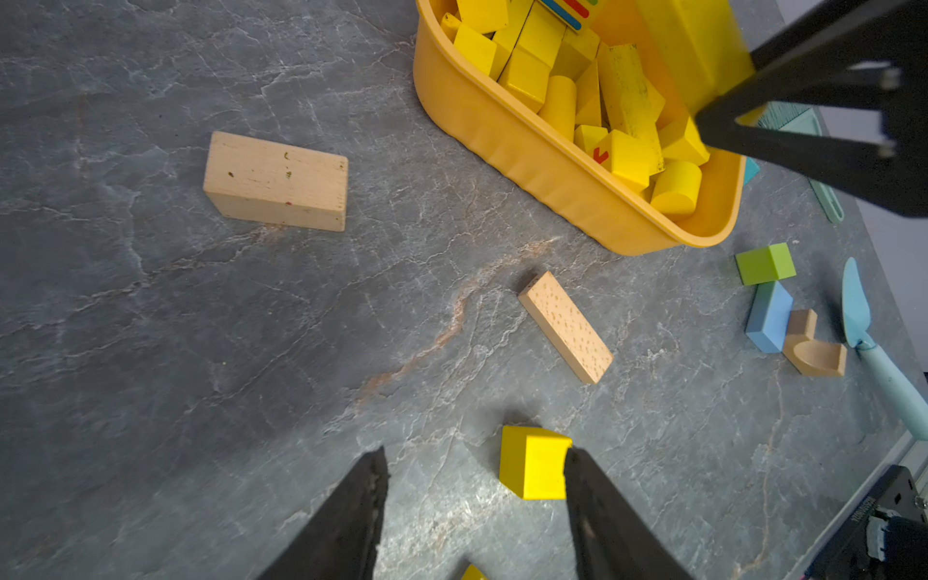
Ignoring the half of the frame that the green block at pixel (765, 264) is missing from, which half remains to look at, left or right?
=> right
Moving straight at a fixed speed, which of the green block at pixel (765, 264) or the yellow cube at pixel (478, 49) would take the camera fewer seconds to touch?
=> the yellow cube
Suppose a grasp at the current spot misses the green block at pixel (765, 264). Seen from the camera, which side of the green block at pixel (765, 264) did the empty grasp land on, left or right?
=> left
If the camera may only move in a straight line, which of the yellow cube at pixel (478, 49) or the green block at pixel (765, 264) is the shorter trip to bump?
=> the yellow cube
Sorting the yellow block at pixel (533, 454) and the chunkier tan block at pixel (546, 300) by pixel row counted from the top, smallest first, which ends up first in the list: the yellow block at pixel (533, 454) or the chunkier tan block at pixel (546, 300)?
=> the chunkier tan block
